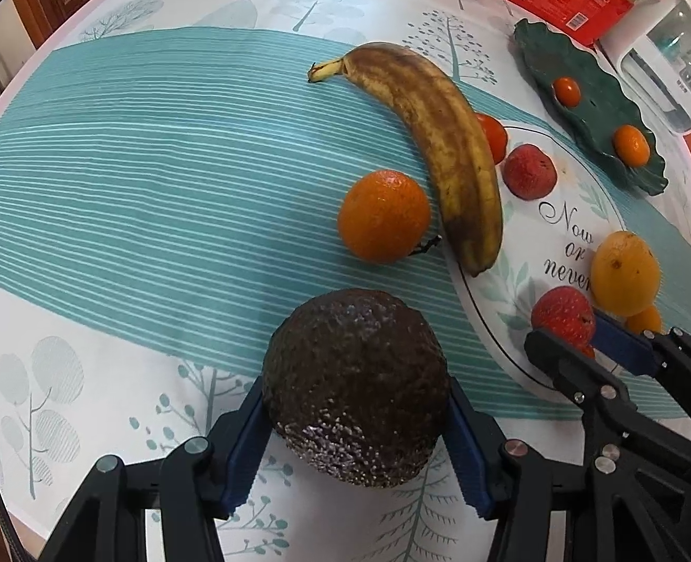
If I'm looking through this camera, how far away is the surface at [336, 377] in centimetres? 7.9
the depth at the surface at [416, 521] in centimetres? 12.3
For this photo, is the surface at [523, 253] or the surface at [166, 415] closer to the camera? surface at [166, 415]
What's the depth of the surface at [170, 178] in this frame in centimetres? 14.5
How far back from the lens is the surface at [307, 204] in centimetres? 15.3
